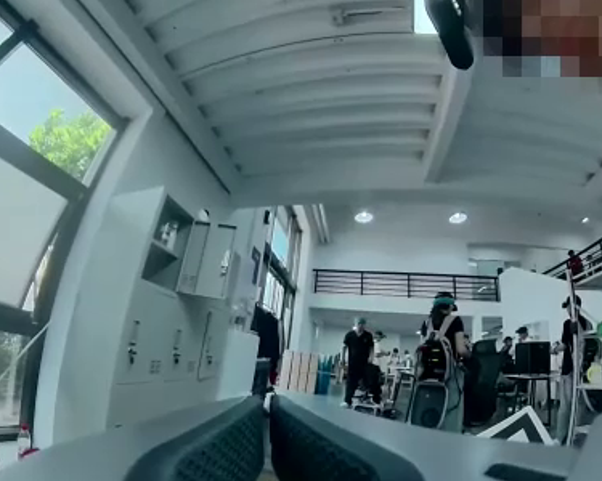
what depth is the spot at (100, 318) at

0.83 meters.

Is the spot at (467, 310) in excess of 2 meters from the lens? Answer yes or no.

Yes.

What's the depth to the spot at (137, 101)?

1.46 meters.

What's the depth to the spot at (150, 114)?

1.54 meters.

How much distance lies between the spot at (137, 101) and the spot at (239, 148), point to point?

1.13 meters.

Need depth of the spot at (239, 148) from the camera.

2.45 meters.

Where along the depth axis is the spot at (371, 64), counting from the camera?

1.58 meters.

What is the distance between the camera and the spot at (150, 395)?

0.87 meters.

